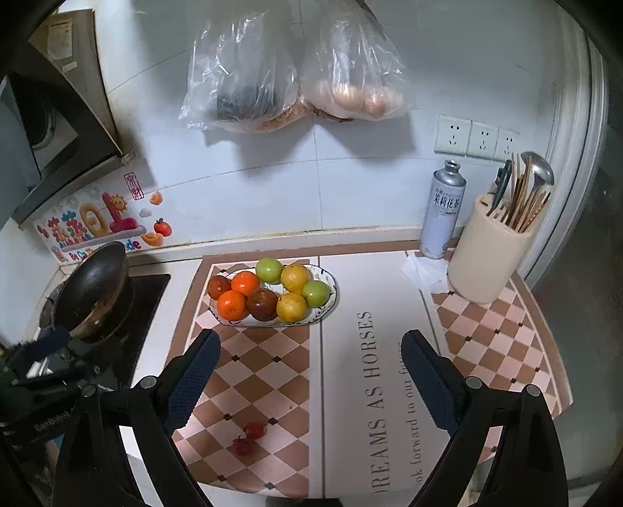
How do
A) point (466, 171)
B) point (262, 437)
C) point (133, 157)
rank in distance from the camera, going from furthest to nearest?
point (466, 171), point (133, 157), point (262, 437)

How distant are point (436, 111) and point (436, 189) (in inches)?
6.85

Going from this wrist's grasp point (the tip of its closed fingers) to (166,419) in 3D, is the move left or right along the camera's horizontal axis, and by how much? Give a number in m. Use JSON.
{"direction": "left", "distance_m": 0.050}

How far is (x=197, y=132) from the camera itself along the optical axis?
0.412 meters

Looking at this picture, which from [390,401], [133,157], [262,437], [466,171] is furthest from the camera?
[466,171]

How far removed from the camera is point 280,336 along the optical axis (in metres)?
0.461

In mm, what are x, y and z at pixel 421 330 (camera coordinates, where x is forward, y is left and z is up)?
(437, -221, -131)

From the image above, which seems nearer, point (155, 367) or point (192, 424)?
point (192, 424)

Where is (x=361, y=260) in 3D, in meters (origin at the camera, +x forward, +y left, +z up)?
(0.589, -0.122, 0.011)

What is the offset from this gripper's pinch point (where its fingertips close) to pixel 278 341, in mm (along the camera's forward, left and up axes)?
(325, 66, -114)

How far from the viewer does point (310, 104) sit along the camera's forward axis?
1.181 ft

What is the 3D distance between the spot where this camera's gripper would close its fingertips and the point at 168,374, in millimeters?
79

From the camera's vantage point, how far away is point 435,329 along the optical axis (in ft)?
1.418

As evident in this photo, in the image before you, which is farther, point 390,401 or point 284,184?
point 284,184

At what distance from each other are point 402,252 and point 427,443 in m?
0.453

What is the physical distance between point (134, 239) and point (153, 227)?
0.110 m

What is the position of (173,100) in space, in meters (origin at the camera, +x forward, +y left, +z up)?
(0.349, 0.283, 0.336)

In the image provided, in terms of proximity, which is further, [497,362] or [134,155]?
[134,155]

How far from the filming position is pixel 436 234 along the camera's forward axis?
0.519 meters

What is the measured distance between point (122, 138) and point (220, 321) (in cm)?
50.0

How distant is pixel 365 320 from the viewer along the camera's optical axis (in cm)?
46.9

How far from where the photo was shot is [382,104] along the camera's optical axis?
30.2 centimetres

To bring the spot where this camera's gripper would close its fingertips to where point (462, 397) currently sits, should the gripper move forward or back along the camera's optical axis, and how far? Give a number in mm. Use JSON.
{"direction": "back", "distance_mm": 69}

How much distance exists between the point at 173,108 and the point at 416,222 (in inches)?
25.62

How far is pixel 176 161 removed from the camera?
1.486 ft

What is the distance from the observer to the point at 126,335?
0.465 m

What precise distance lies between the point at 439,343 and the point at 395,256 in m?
0.254
